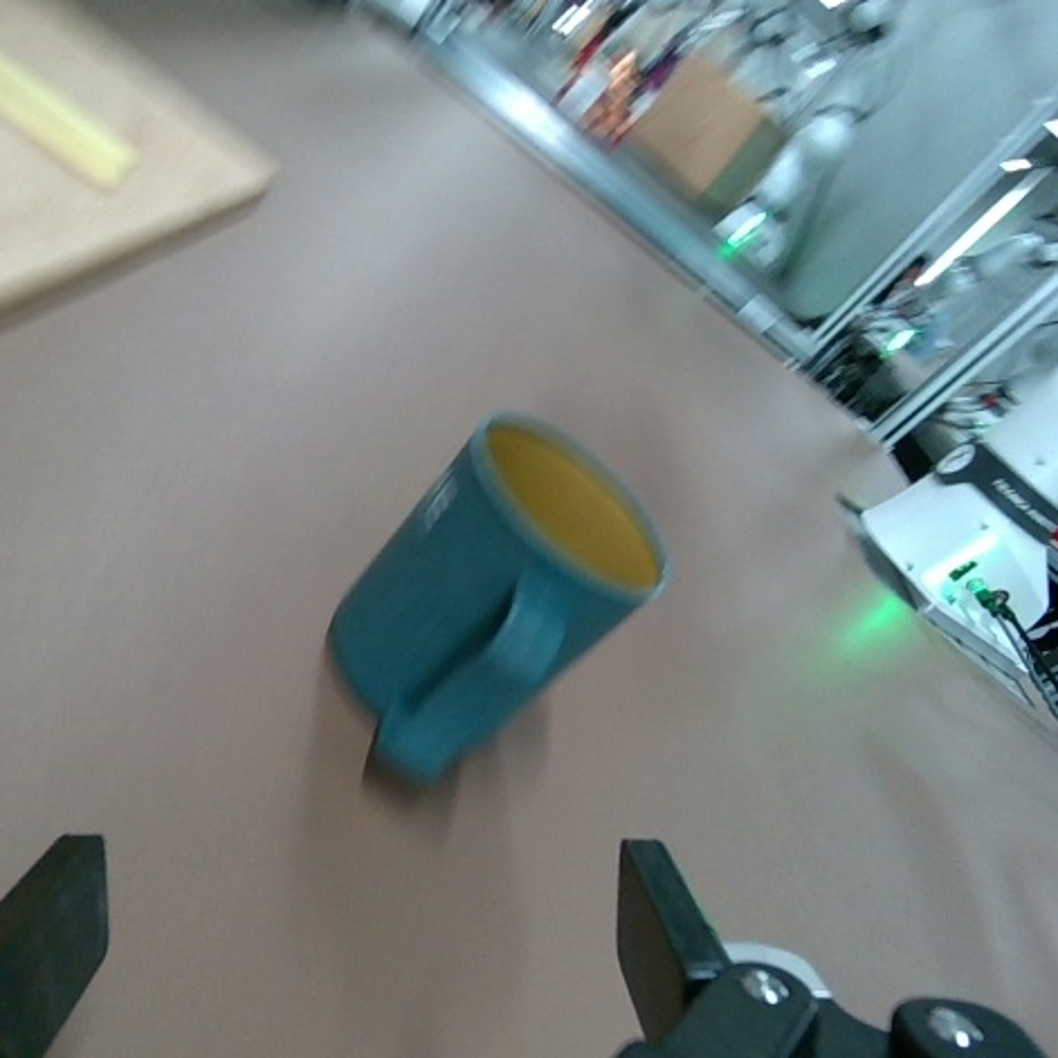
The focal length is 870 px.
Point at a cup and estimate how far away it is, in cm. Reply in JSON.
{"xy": [526, 553], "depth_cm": 25.1}
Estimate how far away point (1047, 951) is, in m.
0.498
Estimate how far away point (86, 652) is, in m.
0.251
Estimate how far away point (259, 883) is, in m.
0.233
